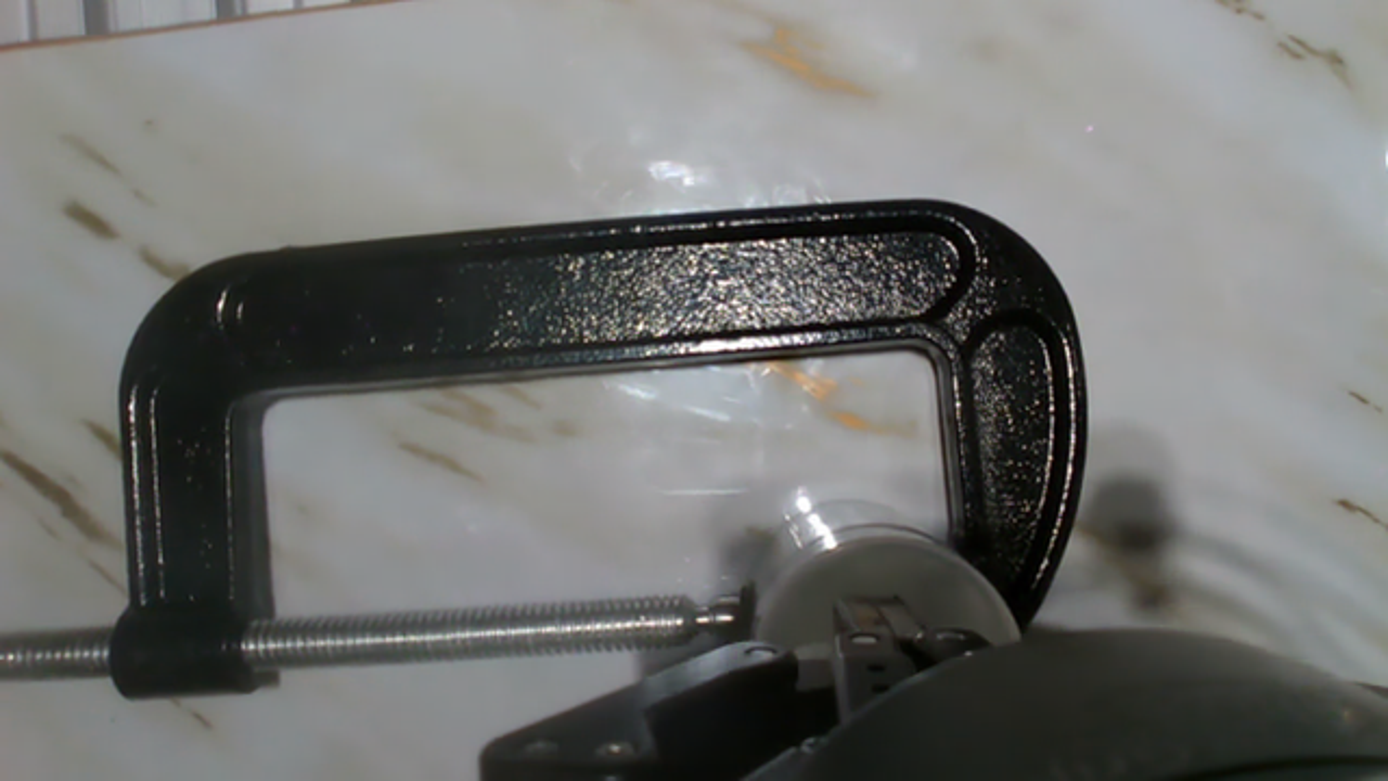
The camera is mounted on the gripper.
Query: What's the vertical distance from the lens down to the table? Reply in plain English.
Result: The camera is at 31.6 cm.
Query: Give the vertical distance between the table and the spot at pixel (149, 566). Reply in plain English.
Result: Its height is 1.6 cm.
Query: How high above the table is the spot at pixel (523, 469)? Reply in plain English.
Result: It's 0.0 cm up.
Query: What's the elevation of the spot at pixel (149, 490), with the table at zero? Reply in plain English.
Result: Its height is 1.5 cm.
